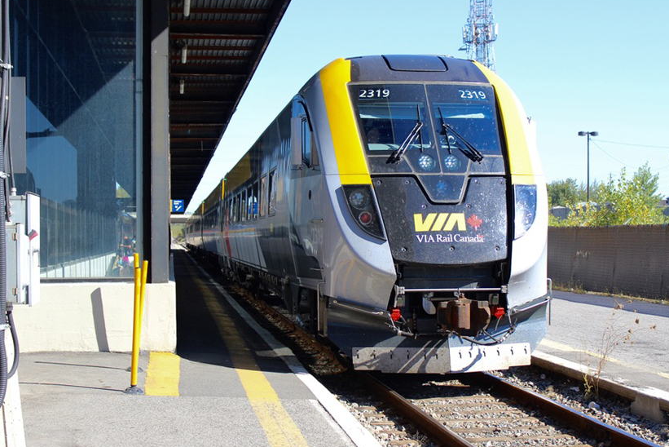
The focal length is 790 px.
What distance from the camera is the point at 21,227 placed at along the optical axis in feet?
16.3

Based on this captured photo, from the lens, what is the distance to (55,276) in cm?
927

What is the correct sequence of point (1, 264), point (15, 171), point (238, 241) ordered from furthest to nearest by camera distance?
point (238, 241) > point (15, 171) > point (1, 264)

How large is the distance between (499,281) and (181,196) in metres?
52.0

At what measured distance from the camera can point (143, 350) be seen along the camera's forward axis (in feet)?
30.3

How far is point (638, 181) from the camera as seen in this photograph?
31.4 meters

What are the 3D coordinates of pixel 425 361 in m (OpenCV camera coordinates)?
(0.86, 1.31, 7.47)

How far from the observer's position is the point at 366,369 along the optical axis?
7.50m

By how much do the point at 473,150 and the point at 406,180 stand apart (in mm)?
800

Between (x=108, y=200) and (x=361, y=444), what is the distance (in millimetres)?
5284

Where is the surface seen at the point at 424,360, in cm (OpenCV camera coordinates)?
(85, 129, 747)

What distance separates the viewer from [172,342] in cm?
934

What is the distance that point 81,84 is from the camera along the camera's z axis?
9561 millimetres

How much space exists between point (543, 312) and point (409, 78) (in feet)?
9.15

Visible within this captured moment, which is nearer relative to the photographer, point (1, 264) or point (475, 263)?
point (1, 264)

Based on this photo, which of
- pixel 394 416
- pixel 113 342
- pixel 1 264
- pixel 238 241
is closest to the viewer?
pixel 1 264

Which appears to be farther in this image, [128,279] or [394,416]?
[128,279]

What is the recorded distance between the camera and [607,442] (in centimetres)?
616

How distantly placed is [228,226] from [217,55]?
190 inches

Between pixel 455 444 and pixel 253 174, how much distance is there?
30.6 ft

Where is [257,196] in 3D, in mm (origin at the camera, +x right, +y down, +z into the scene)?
(-1341, -474, 13813)

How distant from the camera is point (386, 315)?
7338 mm

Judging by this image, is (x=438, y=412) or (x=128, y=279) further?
(x=128, y=279)
